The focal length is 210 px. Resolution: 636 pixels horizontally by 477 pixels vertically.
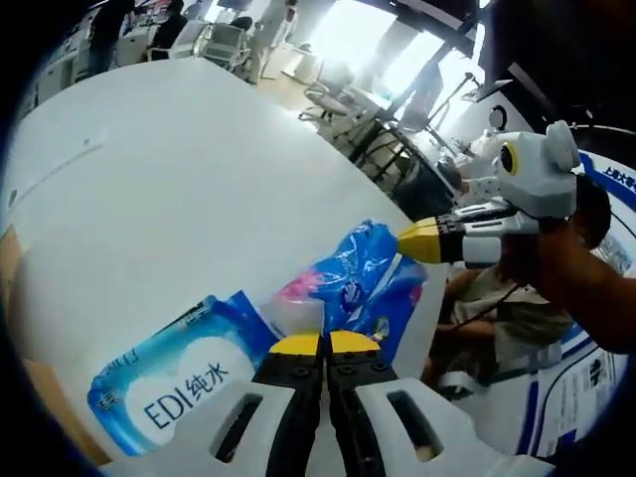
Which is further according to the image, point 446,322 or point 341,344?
point 446,322

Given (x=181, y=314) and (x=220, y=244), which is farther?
(x=220, y=244)

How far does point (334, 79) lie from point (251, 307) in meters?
2.727

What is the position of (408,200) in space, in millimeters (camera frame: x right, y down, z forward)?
(587, -261, 1394)

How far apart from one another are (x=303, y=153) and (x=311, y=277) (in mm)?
319

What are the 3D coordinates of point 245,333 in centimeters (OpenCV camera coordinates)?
(-5.9, 7.1, 13.6)

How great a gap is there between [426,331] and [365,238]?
214mm

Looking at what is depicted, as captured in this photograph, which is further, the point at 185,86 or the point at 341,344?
the point at 185,86

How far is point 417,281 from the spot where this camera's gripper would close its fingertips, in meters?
0.078

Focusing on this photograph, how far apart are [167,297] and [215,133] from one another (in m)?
0.279

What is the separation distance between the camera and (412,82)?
1.613 ft

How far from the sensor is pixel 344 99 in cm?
222.5

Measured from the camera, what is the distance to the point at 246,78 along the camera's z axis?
242.6cm

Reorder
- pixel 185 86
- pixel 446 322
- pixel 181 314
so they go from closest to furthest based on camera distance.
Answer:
pixel 181 314
pixel 185 86
pixel 446 322

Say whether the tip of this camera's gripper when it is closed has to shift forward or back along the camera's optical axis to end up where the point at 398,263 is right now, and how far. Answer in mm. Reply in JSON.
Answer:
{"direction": "forward", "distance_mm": 30}

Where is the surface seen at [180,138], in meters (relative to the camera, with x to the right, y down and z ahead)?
(-0.230, -0.155, 0.245)

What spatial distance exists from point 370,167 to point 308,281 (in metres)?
2.280

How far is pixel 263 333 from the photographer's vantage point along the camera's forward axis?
14.0 cm

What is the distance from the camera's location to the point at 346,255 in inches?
5.77

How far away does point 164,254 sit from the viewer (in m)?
0.158

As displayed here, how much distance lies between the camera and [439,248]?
14.0 cm

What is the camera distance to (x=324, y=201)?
32.4 centimetres

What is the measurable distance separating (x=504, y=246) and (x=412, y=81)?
64.4cm

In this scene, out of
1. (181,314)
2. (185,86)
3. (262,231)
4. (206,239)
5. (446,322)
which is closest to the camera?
(181,314)

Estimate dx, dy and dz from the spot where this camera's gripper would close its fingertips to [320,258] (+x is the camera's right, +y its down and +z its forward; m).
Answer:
(-0.004, -0.024, 0.130)

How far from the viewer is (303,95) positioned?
3028 mm

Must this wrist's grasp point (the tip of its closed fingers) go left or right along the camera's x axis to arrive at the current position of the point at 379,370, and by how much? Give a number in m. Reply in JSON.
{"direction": "right", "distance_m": 0.023}
